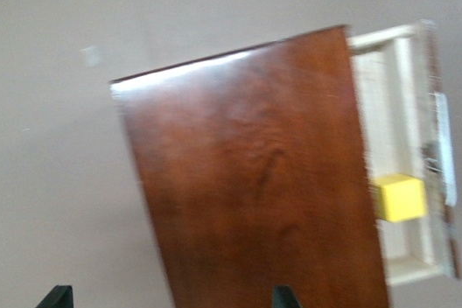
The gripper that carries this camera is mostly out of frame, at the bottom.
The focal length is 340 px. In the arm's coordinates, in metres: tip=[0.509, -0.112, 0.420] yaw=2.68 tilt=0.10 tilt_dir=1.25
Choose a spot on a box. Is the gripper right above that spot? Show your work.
Box: at (251, 185)
Spot straight below the gripper: (181, 190)
Gap right in the picture ≈ 0.078 m
Gap up in the picture ≈ 0.004 m
Picture right, in the arm's axes = (cos(yaw), sin(yaw)) = (cos(2.68), sin(2.68)) = (-0.895, 0.445)
Picture up, in the arm's axes = (-sin(yaw), cos(yaw)) = (-0.445, -0.895)
Move = gap right × picture right + gap up × picture up = 0.078 × (-0.895, 0.445) + 0.004 × (-0.445, -0.895) = (-0.072, 0.031) m
Goal = tip + move = (0.509, -0.112) + (-0.072, 0.031) = (0.437, -0.081) m
Length of the move = √((-0.072)² + 0.031²) = 0.078 m
Lined up (within 0.02 m)? 0.078 ≥ 0.02, so no
